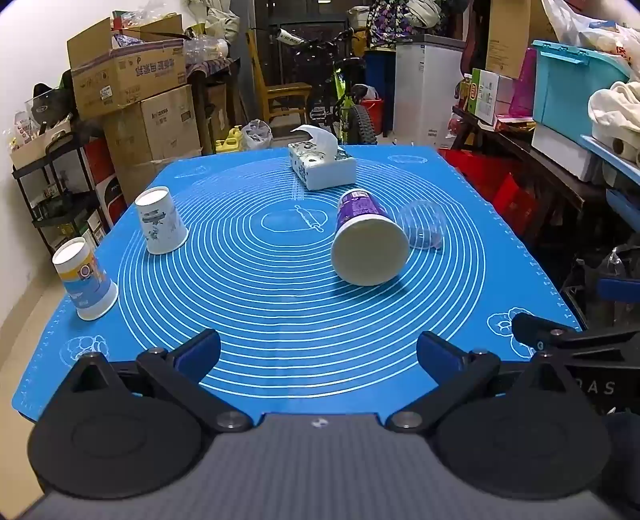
[INFO] blue mat in frame: Yes.
[INFO] the tissue box depth value: 478 millimetres.
[INFO] farther item, point (454, 315) vs point (183, 231): Point (183, 231).
